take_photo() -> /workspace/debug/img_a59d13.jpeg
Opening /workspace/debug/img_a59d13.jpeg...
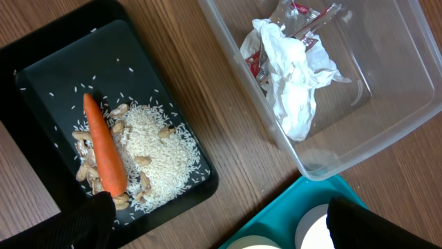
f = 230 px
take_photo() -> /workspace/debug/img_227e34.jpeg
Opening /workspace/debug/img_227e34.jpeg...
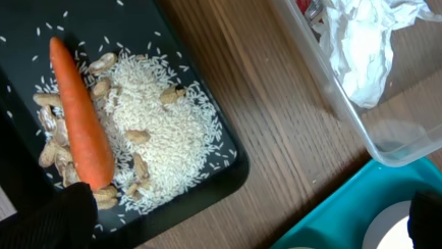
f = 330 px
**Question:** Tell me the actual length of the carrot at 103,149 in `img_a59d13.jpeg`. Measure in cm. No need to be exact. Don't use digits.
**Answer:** Thirteen centimetres

